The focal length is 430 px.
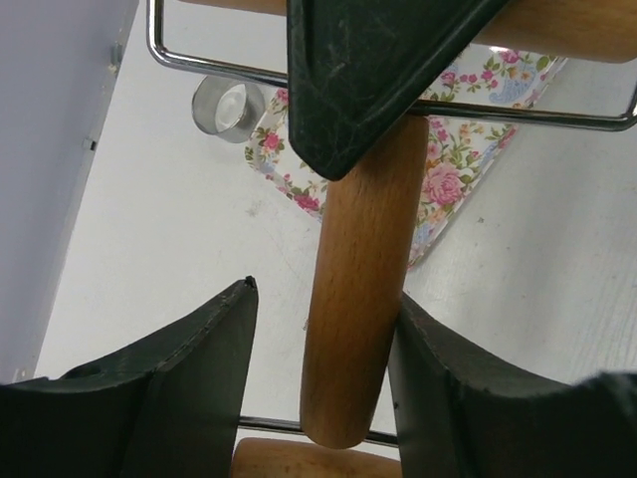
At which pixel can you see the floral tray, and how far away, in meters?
(455,184), 0.364 meters

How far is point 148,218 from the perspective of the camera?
1.678 ft

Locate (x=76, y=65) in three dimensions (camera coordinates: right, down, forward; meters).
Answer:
(-0.310, -0.222, 0.559)

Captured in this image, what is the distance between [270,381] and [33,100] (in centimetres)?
44.0

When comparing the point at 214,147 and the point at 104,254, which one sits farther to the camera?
the point at 104,254

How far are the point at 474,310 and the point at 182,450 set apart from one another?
0.31 metres

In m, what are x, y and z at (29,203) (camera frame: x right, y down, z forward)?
(-0.371, -0.045, 0.561)

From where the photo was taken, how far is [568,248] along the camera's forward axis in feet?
1.06

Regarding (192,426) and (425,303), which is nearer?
(192,426)

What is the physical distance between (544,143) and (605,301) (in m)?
0.13

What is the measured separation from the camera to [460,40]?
0.244 feet

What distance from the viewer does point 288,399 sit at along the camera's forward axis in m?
0.41

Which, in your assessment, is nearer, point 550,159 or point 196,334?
point 196,334

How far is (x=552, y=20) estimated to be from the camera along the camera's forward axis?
8.8 centimetres

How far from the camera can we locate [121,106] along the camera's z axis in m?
0.55

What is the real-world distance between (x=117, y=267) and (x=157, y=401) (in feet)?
1.66

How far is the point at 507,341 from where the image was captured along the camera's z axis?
1.102 ft

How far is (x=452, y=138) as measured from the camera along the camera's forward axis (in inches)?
14.50
